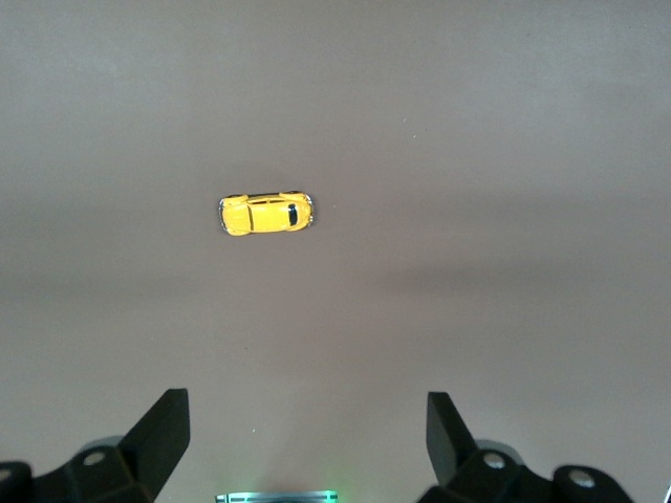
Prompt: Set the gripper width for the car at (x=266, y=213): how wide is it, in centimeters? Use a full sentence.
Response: Measured across, the car at (x=266, y=213) comes to 4.5 centimeters.

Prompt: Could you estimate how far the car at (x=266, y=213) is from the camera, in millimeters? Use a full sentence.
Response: Along the camera's viewing axis, the car at (x=266, y=213) is 466 millimeters out.

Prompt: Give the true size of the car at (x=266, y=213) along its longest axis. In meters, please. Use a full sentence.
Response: The longest visible dimension of the car at (x=266, y=213) is 0.109 meters.

